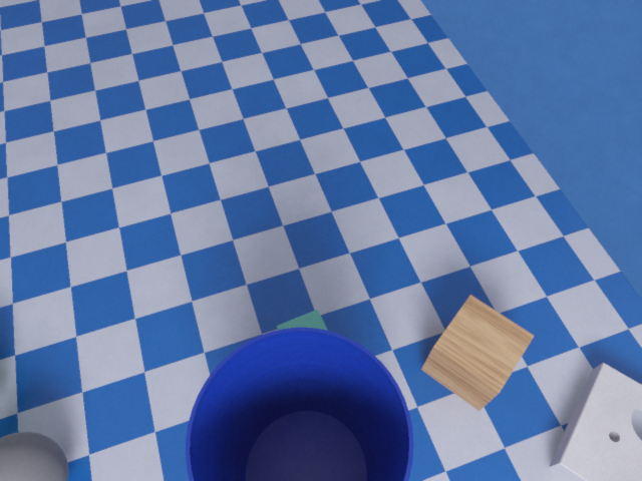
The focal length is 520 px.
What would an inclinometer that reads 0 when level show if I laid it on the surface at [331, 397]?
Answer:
83°.
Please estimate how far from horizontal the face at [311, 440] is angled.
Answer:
0°.
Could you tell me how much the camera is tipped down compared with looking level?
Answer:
59°.
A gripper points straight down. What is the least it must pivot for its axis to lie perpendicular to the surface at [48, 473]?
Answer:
62°.
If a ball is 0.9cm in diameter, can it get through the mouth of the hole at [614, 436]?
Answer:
No.
